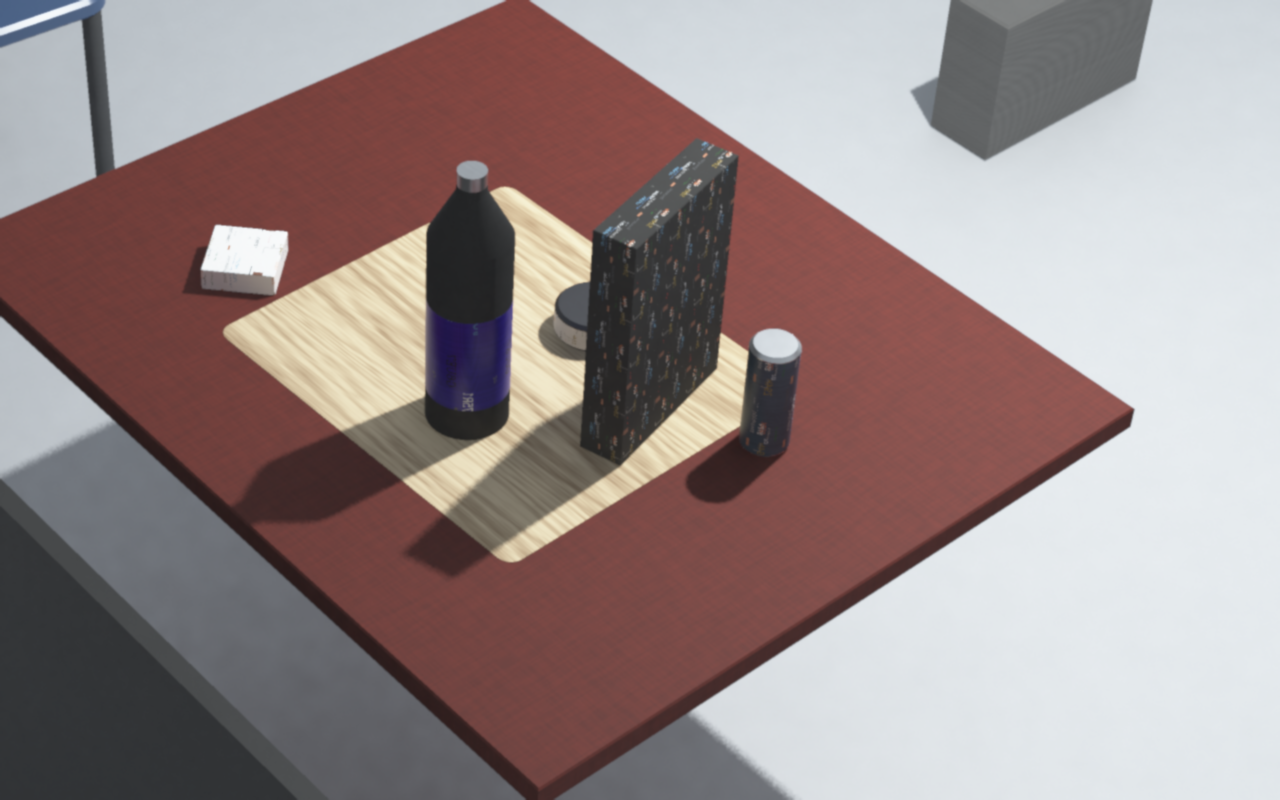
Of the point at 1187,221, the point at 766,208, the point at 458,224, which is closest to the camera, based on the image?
the point at 458,224

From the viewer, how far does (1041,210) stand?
4214 mm

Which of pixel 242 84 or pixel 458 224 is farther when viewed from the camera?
pixel 242 84

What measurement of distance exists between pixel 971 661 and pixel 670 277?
1.01m

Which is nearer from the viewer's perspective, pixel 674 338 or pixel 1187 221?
pixel 674 338

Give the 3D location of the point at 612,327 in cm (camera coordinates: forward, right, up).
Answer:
(264.1, -2.7, 7.1)

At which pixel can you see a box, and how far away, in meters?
(244,260), 2.921 meters

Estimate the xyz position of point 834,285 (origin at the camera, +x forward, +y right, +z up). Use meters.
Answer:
(2.992, 0.216, 0.127)

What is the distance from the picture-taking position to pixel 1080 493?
3725 mm

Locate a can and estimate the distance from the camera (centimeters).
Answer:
(769,392), 270.9 centimeters

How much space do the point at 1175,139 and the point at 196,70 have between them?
1.59 m

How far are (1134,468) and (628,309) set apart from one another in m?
1.37

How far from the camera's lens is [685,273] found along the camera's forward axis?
8.828 ft

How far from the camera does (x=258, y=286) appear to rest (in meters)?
2.91

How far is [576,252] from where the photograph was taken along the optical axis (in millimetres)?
3009

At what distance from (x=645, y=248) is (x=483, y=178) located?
0.17m

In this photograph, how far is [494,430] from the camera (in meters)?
2.77

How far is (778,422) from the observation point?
8.981 feet

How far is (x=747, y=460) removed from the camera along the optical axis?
276.6 cm
